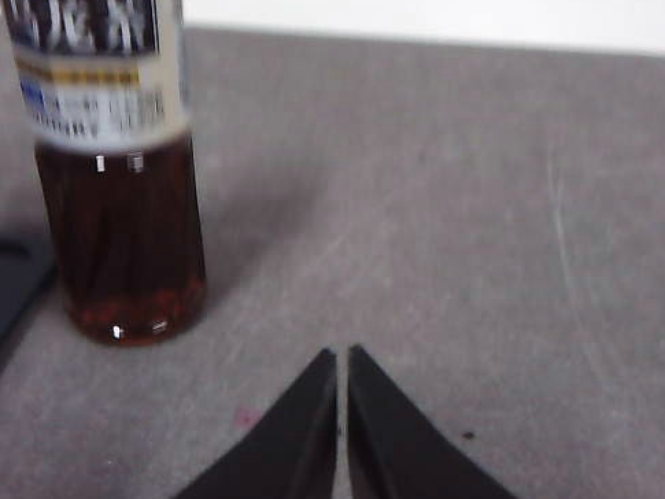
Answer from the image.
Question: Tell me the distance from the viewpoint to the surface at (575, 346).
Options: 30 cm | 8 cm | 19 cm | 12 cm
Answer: 30 cm

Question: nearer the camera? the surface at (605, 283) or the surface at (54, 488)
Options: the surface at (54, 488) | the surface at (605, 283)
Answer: the surface at (54, 488)

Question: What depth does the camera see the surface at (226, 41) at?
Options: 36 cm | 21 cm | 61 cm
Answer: 61 cm

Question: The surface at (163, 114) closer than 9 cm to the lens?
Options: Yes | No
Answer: No

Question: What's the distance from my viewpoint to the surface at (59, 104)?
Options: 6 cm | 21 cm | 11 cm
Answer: 21 cm

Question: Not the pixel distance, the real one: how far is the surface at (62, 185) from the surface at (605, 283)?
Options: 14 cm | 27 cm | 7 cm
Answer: 27 cm

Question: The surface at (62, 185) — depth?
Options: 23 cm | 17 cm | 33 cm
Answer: 23 cm

